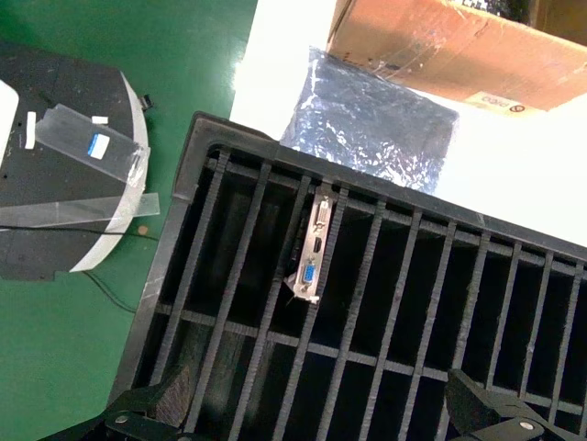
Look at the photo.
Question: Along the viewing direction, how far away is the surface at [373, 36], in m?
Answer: 0.407 metres.

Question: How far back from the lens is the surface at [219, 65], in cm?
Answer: 114.0 centimetres.

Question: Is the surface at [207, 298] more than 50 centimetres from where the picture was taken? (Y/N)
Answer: N.

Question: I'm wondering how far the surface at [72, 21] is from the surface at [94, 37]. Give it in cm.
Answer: 7.4 centimetres.

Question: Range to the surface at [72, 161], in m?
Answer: 0.833 metres.

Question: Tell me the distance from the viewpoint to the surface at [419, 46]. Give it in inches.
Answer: 16.0 inches.

